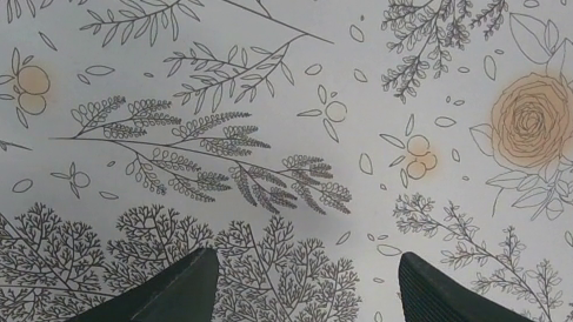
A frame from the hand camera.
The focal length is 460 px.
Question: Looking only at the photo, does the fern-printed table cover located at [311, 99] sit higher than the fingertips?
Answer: yes

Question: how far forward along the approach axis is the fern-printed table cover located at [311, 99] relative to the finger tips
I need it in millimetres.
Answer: roughly 60 millimetres

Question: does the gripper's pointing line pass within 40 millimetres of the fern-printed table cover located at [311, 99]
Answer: yes

